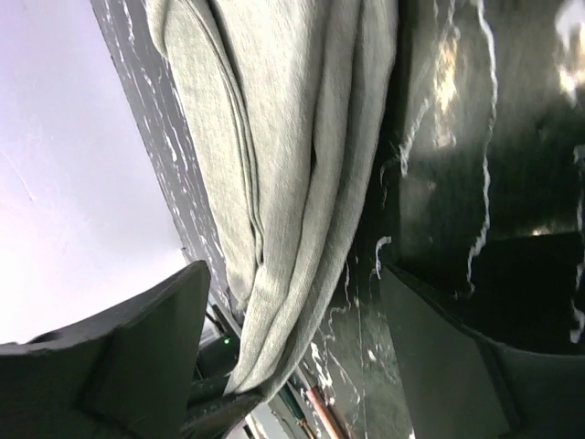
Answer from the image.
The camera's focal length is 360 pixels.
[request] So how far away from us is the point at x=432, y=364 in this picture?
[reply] 0.090 metres
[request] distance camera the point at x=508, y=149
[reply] 0.086 metres
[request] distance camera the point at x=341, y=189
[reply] 0.134 metres
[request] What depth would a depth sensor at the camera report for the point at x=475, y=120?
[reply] 0.091 metres
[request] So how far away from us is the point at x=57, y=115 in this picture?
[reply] 0.613 metres
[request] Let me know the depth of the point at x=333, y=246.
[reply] 0.147 metres
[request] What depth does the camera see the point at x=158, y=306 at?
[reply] 0.095 metres
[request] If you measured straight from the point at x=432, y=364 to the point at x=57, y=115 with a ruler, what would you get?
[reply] 0.723 metres
